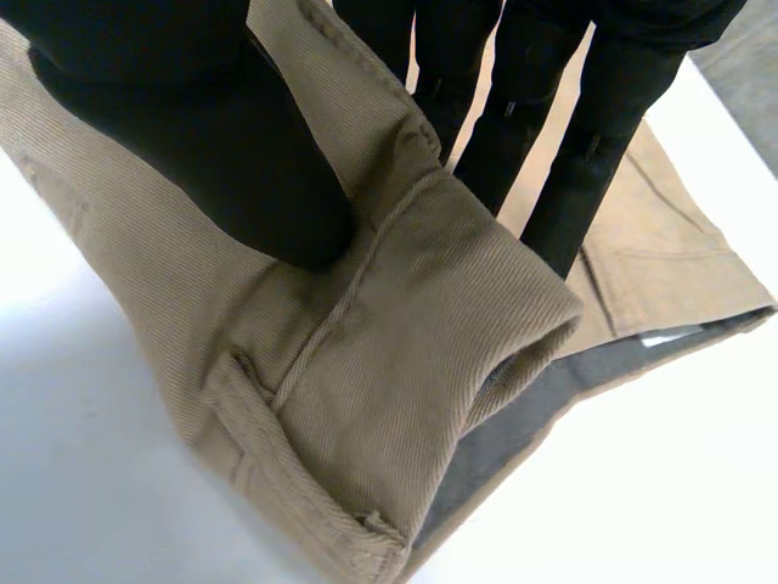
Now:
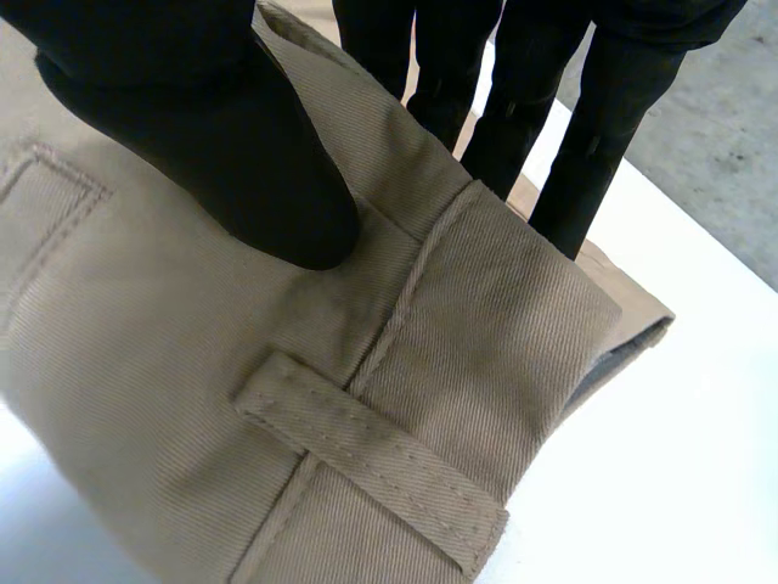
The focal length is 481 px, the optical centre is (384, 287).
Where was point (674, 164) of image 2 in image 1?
out of view
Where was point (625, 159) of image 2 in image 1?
[752, 149]
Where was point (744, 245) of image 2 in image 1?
out of view
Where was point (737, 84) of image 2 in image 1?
out of view
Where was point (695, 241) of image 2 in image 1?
out of view
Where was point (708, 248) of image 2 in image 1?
out of view
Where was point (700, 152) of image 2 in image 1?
out of view
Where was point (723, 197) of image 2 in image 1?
out of view
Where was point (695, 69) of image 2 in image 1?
out of view
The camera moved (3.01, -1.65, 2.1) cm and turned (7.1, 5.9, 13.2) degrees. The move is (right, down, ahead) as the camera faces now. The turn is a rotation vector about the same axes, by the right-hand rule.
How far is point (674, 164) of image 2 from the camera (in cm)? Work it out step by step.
Same point in image 1: out of view, so can't triangulate
Depth ~ 57.9 cm
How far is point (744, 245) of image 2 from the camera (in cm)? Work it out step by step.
Same point in image 1: out of view, so can't triangulate
Depth ~ 55.1 cm
